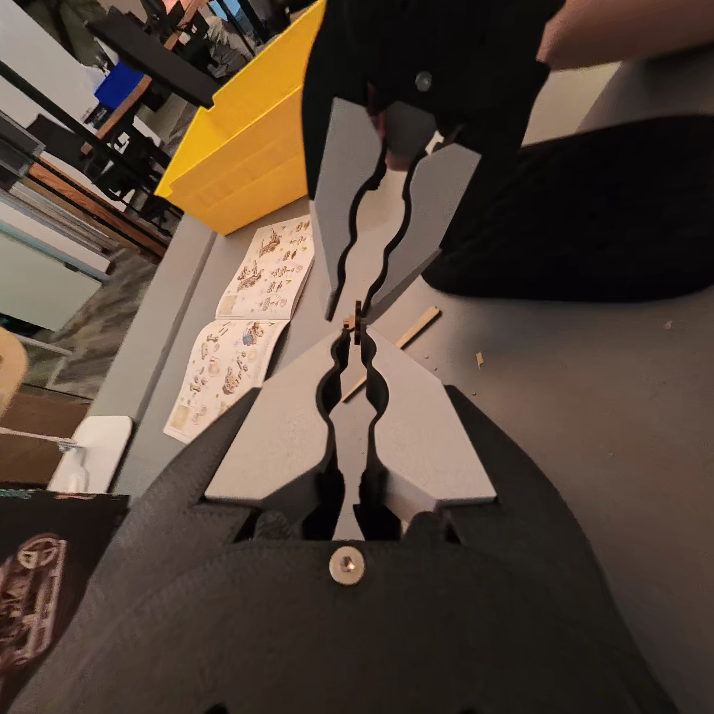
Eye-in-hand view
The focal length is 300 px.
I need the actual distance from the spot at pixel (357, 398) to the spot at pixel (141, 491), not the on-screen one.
0.28m.
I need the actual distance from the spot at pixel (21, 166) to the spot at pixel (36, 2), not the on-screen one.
5.56m.
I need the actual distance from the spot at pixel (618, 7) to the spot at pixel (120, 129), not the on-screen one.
2.57m.
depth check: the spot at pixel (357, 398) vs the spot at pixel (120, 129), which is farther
The spot at pixel (120, 129).
